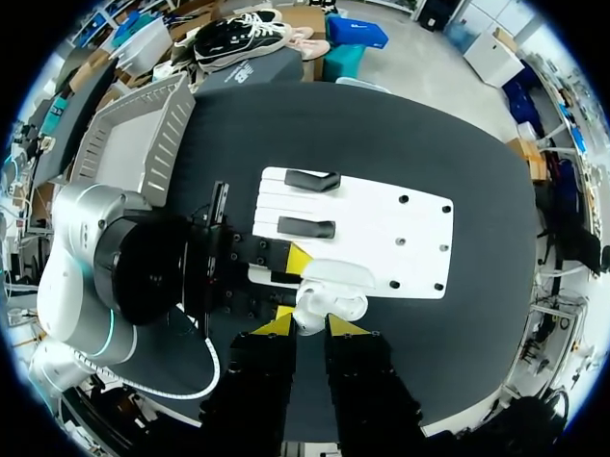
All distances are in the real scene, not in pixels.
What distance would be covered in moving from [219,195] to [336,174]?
14.3 cm

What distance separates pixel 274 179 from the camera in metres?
0.27

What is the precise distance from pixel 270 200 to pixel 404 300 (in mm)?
242

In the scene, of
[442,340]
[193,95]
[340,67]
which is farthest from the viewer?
[340,67]

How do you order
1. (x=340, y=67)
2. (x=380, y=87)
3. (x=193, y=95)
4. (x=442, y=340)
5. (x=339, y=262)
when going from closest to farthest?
(x=339, y=262) < (x=442, y=340) < (x=193, y=95) < (x=340, y=67) < (x=380, y=87)

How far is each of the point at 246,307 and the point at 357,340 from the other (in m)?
0.09

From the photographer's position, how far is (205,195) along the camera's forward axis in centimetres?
28.2

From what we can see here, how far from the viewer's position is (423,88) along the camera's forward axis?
1.10 m

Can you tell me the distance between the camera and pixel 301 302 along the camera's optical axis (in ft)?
0.36

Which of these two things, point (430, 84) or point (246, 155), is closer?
point (246, 155)

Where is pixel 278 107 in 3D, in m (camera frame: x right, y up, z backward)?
(-0.044, 0.202, -0.292)

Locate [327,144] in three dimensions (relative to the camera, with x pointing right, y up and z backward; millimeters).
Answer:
(32, 125, -284)

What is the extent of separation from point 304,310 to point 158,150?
0.30m

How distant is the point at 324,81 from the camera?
3.115 feet

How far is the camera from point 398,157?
0.919 ft

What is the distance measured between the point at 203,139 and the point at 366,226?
11.69 inches

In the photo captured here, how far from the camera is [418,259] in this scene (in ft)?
0.85

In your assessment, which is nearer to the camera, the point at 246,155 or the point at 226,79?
the point at 246,155

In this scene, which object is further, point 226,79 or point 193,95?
point 226,79

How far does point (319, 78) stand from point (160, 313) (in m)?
1.23

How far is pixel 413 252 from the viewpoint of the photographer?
0.26 metres

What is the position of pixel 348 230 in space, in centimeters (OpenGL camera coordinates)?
(5.7, -0.2, -26.5)

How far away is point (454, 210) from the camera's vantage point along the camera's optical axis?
0.891 feet
